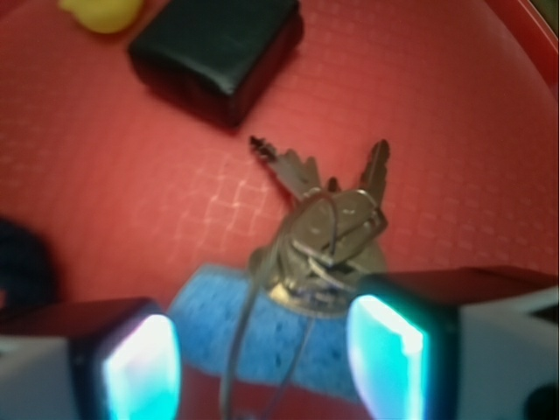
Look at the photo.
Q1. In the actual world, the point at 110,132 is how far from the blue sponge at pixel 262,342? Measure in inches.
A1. Around 4 inches.

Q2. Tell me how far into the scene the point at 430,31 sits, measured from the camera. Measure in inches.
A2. The point at 430,31 sits about 5 inches away.

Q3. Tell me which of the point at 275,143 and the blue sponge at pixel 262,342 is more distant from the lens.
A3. The point at 275,143, I'd say.

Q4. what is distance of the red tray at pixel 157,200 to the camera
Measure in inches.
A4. Roughly 4 inches from the viewpoint.

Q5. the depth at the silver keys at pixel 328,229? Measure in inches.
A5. About 3 inches from the camera.

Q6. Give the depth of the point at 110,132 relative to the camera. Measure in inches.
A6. About 4 inches from the camera.

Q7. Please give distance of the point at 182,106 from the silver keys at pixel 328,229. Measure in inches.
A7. approx 3 inches

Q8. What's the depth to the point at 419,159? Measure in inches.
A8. Looks like 4 inches.

